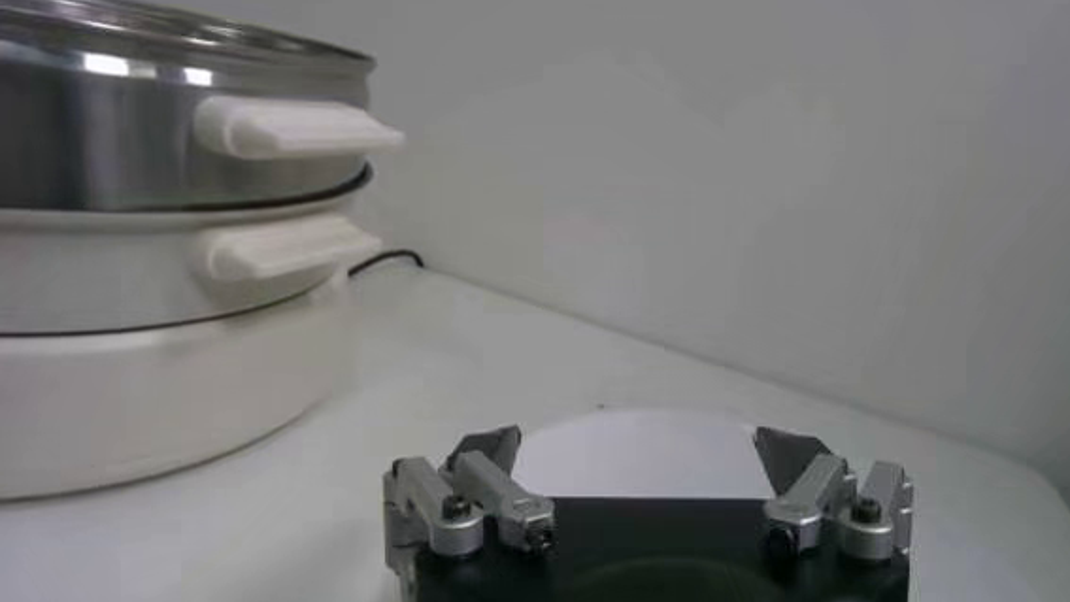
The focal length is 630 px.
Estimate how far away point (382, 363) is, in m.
0.48
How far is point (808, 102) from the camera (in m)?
0.52
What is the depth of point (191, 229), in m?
0.28
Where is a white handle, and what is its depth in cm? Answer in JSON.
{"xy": [250, 127], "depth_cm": 26.1}
